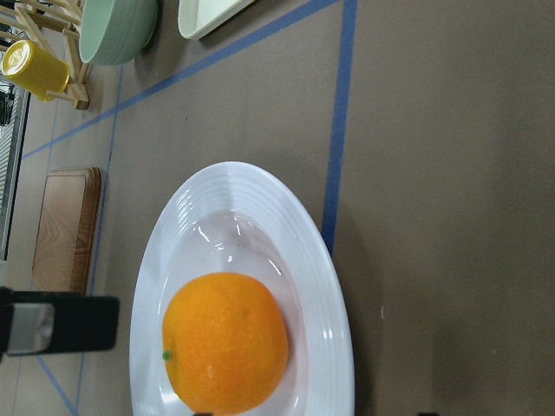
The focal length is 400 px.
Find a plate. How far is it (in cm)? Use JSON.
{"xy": [231, 220], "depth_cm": 24.9}
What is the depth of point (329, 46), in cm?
23.9
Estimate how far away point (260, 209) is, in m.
0.218
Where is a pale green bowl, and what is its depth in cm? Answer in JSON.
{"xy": [116, 26], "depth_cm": 41.1}
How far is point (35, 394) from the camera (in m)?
0.677
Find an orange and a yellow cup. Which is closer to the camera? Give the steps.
Orange: at (224, 334), depth ≈ 18.7 cm
Yellow cup: at (28, 64), depth ≈ 59.8 cm
Compare the depths: 18.7 < 59.8
Answer: orange
